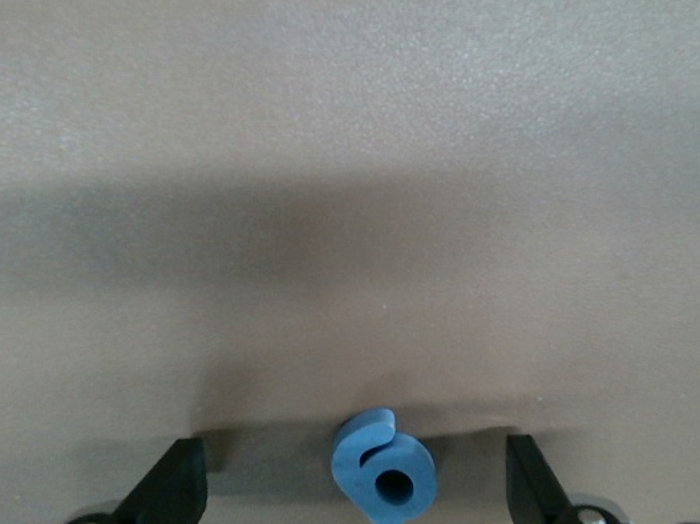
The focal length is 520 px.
Input: If I'm looking through this camera, how far away is the blue foam digit? [centimetres] Round it.
Output: 14
Input: Where does the blue foam digit sit laterally compared with the fingertips? [centimetres] Round it.
Output: right: 1
